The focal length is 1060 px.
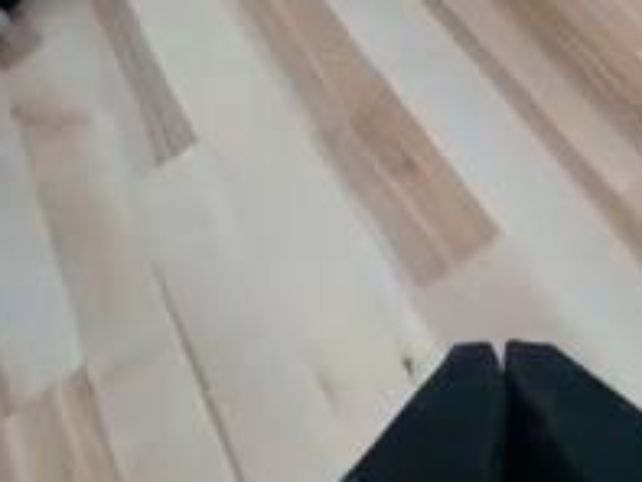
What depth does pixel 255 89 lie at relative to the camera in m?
0.517

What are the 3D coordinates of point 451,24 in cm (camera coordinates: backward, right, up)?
(-47.8, 6.0, 10.0)

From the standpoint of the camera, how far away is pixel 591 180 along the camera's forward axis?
1.295ft

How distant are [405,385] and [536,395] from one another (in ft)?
0.986

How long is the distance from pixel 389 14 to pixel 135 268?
6.61 inches

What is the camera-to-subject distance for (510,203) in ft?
1.337

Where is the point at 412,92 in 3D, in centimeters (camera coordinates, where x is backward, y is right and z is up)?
(-46.5, 4.1, 6.6)

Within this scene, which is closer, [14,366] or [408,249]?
[408,249]

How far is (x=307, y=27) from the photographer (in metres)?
0.525

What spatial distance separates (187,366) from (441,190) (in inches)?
4.98

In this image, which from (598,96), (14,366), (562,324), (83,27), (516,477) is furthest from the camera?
(83,27)

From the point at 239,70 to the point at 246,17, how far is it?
0.119 ft

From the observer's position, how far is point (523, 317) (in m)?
0.377

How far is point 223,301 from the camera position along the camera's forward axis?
45.1 cm

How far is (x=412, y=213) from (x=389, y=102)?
0.065 m

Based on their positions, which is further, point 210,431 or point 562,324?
point 210,431

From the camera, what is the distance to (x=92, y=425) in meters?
0.448

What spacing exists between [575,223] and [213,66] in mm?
230

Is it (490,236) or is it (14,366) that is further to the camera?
(14,366)

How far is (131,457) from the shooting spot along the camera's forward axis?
42.8 cm

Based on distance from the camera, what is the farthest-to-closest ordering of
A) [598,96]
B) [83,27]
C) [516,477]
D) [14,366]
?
[83,27] > [14,366] > [598,96] > [516,477]

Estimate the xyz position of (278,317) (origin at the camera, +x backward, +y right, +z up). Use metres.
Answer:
(-0.432, -0.016, -0.031)

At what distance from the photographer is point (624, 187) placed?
1.271 feet
